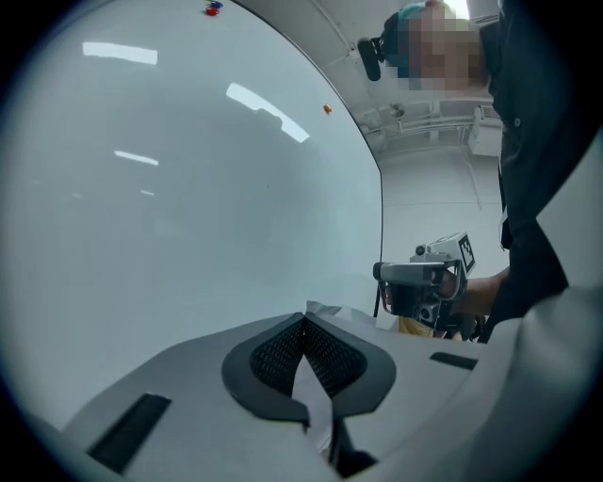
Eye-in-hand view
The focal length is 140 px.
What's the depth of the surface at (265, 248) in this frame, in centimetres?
Looks like 19.2cm.
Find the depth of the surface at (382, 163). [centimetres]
I'd say 213.9cm.
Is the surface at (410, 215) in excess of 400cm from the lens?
No
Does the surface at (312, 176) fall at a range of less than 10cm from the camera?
No
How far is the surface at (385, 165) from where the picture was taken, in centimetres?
I'd estimate 209.3cm.
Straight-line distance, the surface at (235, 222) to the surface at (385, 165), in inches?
It comes to 110.5in.
